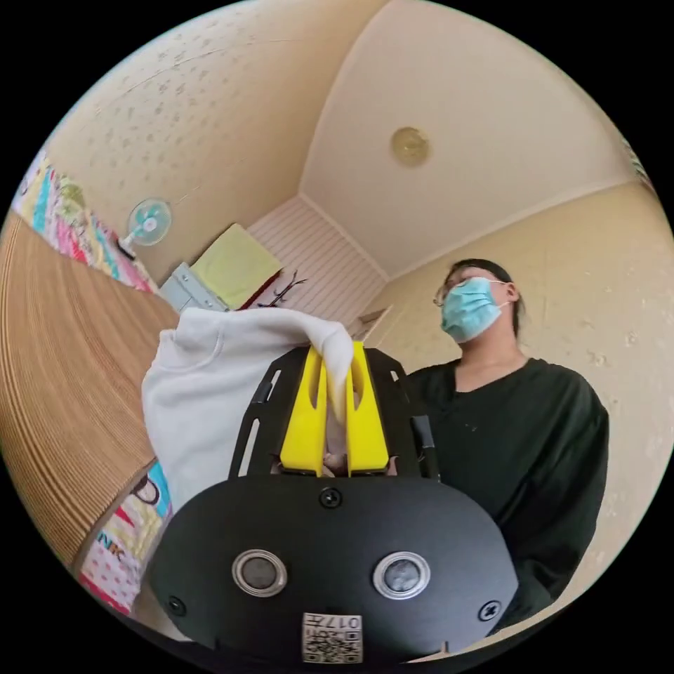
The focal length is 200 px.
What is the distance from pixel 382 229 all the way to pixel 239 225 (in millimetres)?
2178

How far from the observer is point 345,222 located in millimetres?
3075

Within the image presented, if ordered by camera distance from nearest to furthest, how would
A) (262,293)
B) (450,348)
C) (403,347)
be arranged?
1. (450,348)
2. (403,347)
3. (262,293)

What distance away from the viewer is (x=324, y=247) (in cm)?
321.2

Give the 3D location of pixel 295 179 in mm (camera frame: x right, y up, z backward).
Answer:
(-724, 2730, -2548)

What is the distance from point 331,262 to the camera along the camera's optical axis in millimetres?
3258

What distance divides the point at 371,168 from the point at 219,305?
2620mm

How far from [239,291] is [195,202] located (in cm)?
128.4

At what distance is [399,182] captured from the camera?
1.895 meters

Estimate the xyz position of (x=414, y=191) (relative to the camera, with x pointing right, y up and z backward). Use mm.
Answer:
(925, 1878, -1891)

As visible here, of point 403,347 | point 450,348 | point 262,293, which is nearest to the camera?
point 450,348

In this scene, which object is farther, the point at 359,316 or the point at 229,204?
the point at 359,316

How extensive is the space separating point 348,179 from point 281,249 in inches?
59.97

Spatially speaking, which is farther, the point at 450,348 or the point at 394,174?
the point at 394,174

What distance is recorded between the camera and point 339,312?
130.34 inches

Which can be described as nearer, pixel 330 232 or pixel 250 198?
pixel 250 198

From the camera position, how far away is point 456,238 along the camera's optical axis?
2044 millimetres

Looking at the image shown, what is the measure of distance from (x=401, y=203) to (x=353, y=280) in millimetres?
1537

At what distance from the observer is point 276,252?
2.944 metres

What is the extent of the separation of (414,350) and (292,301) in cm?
219.2

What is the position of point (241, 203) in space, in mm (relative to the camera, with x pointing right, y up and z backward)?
(-1345, 1958, -2130)

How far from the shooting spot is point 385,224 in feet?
8.589

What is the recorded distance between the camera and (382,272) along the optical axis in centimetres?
353.1
